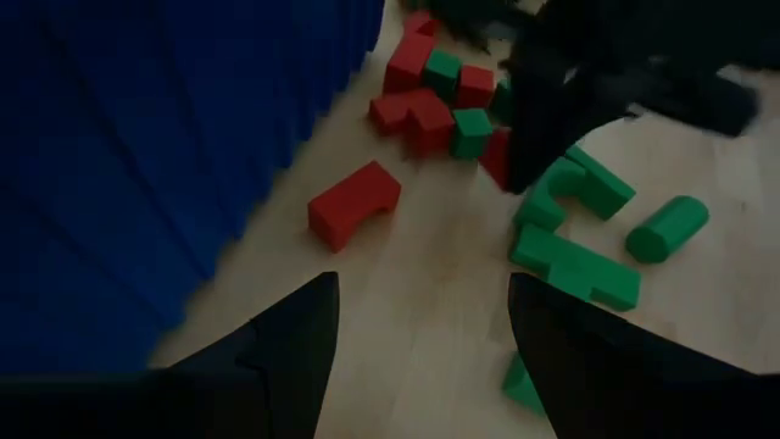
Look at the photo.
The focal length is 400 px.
Lateral shift needed to align the end effector with the green block located at (656,238)? 0.184 metres to the right.
Based on this wrist cam shot, is the red block located at (363,195) left of where the TCP is now? True or false? True.
How far ahead along the tool axis is the green block located at (656,238) from the TCP? 0.172 metres.
